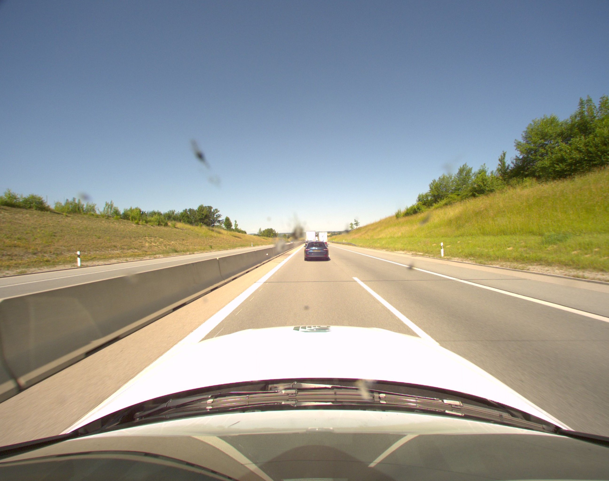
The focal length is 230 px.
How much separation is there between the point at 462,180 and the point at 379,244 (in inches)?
623

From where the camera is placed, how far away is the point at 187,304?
5.73 meters

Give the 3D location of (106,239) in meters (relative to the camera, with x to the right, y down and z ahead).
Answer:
(-22.37, 0.02, 25.20)

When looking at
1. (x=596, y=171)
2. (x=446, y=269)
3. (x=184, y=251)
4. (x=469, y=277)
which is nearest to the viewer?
(x=469, y=277)

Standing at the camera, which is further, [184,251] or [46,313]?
[184,251]

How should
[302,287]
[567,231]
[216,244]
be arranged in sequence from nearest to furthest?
[302,287], [567,231], [216,244]

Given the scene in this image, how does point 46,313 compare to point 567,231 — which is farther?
point 567,231

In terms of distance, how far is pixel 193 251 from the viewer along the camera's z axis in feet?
113

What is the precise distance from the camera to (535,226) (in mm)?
13943

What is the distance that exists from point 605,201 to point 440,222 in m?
15.4

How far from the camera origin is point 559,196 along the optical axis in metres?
15.6

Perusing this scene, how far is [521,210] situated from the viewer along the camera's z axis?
1709 centimetres

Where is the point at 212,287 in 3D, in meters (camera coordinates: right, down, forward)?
(-3.12, 1.54, 7.39)

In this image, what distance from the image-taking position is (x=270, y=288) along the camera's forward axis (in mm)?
7178

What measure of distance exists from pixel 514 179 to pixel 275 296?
101ft

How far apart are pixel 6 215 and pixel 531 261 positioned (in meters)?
39.3

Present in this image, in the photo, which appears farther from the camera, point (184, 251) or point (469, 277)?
point (184, 251)

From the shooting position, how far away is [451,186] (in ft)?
127

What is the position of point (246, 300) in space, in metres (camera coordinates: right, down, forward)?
(-1.55, 1.52, 5.70)

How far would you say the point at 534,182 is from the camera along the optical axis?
2078 cm

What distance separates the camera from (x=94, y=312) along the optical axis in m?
3.57

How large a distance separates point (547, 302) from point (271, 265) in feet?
39.0

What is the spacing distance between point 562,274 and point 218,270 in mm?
13107
